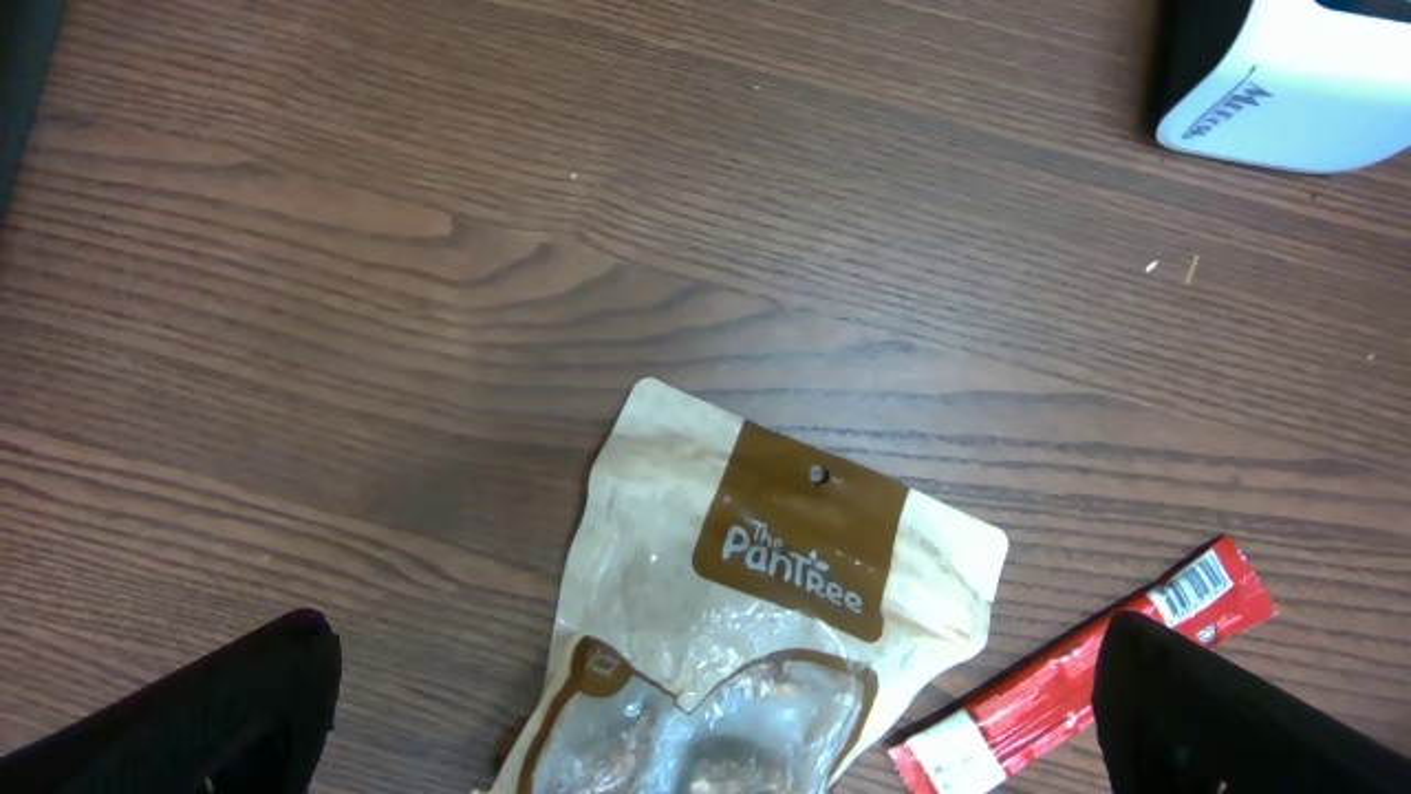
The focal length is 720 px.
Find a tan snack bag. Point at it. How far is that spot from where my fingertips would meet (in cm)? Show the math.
Where the fingertips would meet: at (700, 652), depth ≈ 9.5 cm
Tan snack bag: at (750, 596), depth ≈ 24.4 cm
Forward = object depth − fingertip depth = 24.4 − 9.5 = 14.9 cm
Right of the fingertips ≈ 1.5 cm
Down from the fingertips ≈ 3.3 cm
Straight-line distance = √(forward² + right² + down²) = √(14.9² + 1.5² + 3.3²) = 15.3 cm
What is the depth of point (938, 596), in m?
0.263
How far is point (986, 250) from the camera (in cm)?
29.0
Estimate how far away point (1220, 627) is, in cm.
27.4
